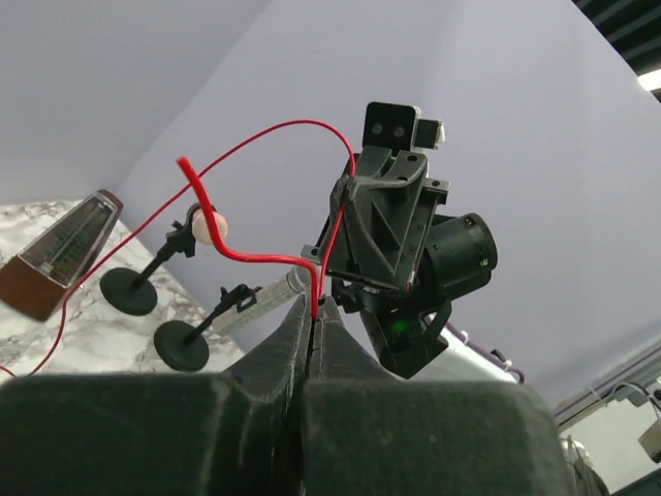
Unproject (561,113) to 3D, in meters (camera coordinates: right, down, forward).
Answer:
(0.425, -0.260, 0.746)

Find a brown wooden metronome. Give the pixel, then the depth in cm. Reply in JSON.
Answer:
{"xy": [62, 253], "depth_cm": 57.4}

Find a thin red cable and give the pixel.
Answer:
(240, 255)

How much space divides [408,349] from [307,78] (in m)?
0.655

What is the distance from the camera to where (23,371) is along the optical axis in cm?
53.0

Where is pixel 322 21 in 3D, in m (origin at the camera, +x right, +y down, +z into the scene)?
(-0.021, -0.463, 0.802)

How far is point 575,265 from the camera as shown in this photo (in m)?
0.793

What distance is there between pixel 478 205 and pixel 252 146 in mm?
492

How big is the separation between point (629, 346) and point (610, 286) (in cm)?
13.3

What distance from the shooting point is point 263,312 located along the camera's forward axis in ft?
2.242

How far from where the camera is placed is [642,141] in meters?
0.729

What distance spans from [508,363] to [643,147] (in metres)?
0.516

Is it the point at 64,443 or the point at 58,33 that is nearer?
the point at 64,443

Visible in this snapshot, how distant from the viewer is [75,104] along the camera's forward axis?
637 millimetres

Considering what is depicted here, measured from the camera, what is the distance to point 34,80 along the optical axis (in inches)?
21.42

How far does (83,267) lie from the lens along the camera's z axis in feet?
1.950

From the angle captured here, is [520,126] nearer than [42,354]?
No

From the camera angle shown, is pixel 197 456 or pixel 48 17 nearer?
pixel 197 456

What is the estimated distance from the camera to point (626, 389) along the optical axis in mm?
790
